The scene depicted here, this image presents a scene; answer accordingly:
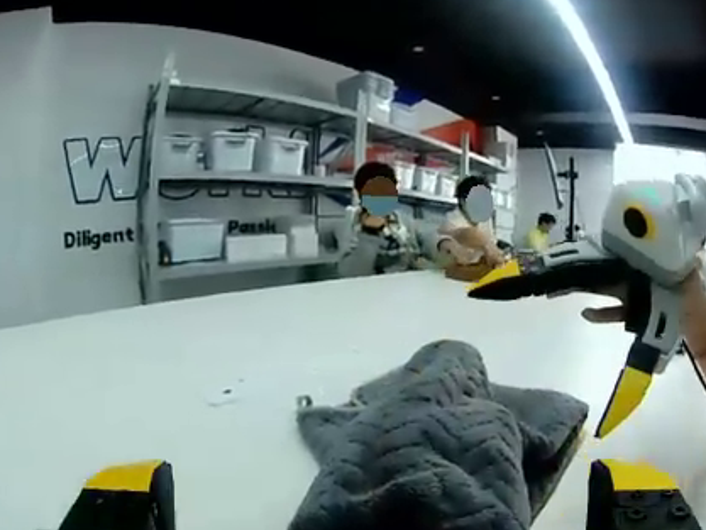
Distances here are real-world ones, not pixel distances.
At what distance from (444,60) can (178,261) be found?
3152mm

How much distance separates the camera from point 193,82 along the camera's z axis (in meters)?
1.82

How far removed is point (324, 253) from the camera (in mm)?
2770

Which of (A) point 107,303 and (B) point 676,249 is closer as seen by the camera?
(B) point 676,249

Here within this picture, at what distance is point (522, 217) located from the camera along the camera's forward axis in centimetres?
530.4

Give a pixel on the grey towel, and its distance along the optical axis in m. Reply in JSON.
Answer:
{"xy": [425, 456], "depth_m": 0.172}

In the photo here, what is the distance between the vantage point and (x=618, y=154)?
445.1 centimetres

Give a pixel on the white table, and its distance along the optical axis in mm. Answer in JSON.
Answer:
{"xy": [134, 385], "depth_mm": 397}

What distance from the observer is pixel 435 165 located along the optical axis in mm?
4194

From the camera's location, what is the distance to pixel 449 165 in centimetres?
427.5

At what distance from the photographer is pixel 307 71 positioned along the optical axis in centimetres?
300.4

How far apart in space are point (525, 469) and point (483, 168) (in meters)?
4.74

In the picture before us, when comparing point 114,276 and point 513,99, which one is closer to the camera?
point 114,276

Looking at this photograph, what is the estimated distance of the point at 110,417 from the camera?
31.2cm

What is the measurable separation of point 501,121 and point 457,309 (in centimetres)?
504.4

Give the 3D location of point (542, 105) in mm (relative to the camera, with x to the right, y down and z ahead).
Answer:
(2581, -2328, 4185)

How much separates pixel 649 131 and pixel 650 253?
19.816 feet

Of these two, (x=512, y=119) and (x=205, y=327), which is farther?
(x=512, y=119)

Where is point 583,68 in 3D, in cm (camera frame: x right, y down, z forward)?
(248.6, -231.9, 297.1)
